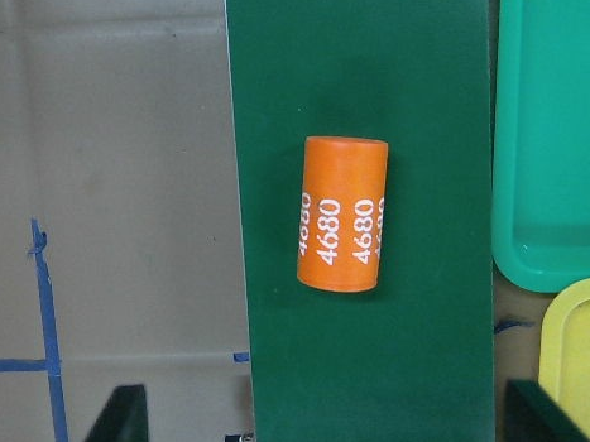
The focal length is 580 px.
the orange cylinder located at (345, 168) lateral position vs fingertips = Right 2.3 cm
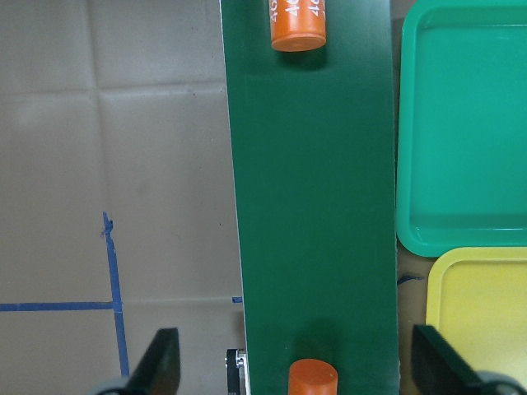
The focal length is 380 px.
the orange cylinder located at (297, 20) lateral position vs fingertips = Right 1.3 cm
